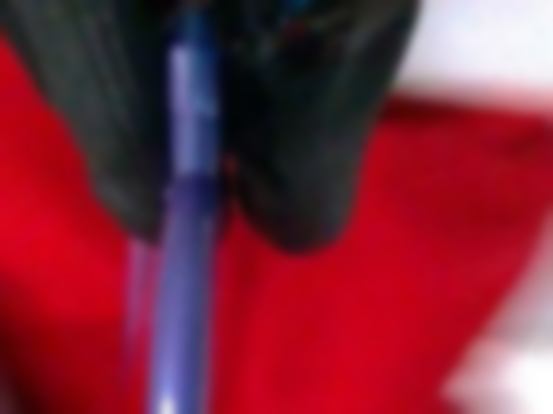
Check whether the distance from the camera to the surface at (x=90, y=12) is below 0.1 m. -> Yes
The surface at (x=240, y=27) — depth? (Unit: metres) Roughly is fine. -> I'd estimate 0.06 m.
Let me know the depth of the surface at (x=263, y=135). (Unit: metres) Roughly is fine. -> It's 0.07 m away.
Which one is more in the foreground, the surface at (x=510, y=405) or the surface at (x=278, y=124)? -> The surface at (x=278, y=124) is nearer the lens.
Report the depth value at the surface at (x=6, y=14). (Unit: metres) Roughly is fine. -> That's 0.07 m.
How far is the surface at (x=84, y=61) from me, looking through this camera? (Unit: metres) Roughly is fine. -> Roughly 0.07 m.
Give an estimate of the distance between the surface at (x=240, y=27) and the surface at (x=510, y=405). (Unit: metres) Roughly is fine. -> Around 0.14 m, point to point.
